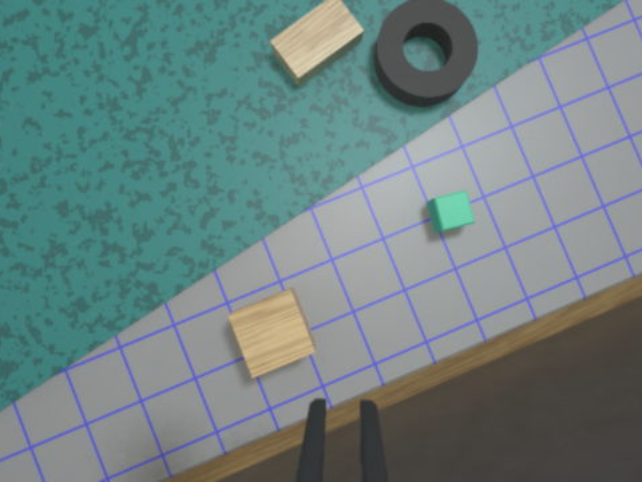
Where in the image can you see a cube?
[450, 212]

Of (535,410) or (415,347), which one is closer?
(415,347)

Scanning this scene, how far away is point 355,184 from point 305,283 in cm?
7.4

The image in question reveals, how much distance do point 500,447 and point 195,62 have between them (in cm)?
70.9

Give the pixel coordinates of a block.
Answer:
[273,332]

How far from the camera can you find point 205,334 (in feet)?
1.02

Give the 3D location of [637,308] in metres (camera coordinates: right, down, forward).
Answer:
(0.730, 0.156, 1.070)

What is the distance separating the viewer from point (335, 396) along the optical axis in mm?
309

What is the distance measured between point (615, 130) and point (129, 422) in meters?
0.38

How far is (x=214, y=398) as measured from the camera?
0.31 metres

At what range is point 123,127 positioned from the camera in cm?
31.4

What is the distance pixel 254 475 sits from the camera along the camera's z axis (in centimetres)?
103.9

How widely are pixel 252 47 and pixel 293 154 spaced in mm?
78

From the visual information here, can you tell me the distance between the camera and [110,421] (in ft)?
1.01

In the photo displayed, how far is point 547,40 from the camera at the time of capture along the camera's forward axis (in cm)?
32.1

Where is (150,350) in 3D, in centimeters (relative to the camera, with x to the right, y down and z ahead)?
(-11.0, 7.1, 30.9)

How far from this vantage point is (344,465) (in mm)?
905

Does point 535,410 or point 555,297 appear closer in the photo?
point 555,297
